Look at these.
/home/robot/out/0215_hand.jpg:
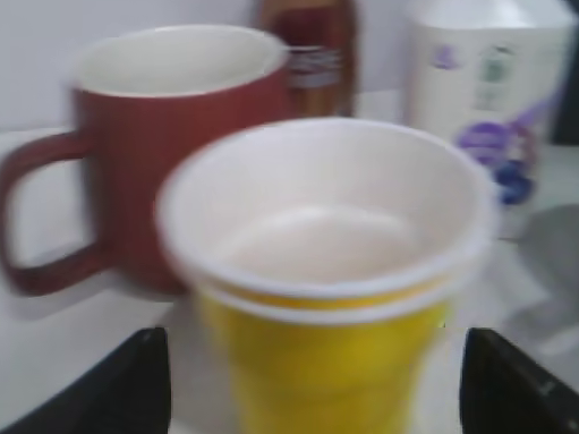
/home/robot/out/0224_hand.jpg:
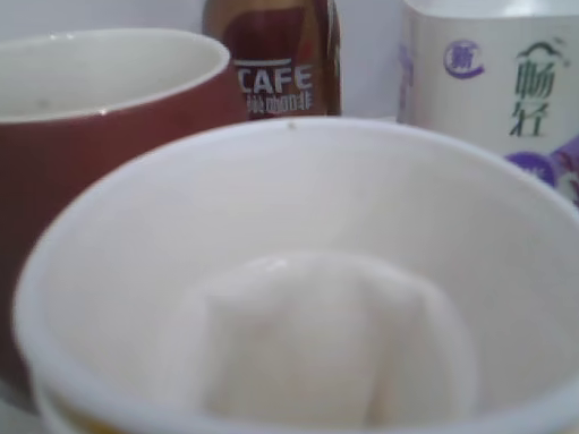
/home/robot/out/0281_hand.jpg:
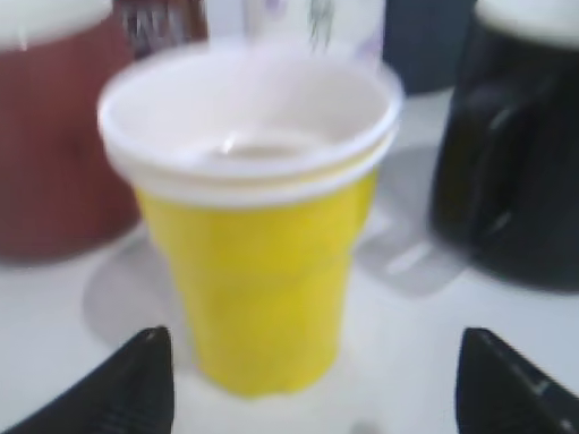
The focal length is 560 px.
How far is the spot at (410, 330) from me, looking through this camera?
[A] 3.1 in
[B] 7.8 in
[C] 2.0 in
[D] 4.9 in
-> B
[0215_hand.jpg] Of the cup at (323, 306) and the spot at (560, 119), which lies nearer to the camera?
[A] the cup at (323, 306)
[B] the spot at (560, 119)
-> A
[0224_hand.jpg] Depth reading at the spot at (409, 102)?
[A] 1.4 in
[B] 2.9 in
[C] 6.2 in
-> C
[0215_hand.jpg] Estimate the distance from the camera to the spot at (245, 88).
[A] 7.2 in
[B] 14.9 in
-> A
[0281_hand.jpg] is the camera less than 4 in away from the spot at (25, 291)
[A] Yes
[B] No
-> B
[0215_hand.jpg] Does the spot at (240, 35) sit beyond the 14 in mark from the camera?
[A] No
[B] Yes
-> A
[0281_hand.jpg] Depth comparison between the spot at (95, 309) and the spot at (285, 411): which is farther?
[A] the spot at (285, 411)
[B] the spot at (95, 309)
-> B
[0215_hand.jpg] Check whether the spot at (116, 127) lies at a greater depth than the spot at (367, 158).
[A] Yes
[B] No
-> A
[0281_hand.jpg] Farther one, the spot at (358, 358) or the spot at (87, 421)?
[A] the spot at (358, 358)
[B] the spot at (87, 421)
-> A
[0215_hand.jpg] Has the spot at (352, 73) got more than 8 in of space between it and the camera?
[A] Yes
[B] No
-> A
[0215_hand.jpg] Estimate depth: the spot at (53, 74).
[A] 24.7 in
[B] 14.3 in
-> B
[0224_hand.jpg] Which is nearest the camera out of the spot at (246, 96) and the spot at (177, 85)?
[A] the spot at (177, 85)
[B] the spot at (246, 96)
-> A
